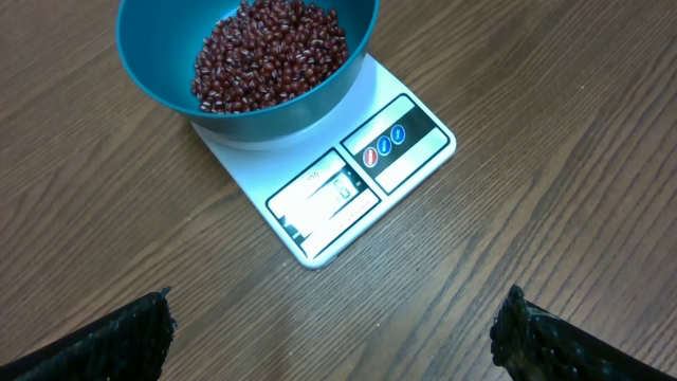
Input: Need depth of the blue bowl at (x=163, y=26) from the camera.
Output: 248mm.
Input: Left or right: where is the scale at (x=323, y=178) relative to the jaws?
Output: Left.
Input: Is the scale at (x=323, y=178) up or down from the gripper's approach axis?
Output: Down.
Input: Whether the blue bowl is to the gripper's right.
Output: Nope.
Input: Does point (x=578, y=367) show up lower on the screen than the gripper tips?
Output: Yep.
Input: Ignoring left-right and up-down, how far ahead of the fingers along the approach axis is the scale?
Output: 165mm.
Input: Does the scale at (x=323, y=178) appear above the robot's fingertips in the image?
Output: Yep.
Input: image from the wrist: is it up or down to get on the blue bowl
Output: Up.
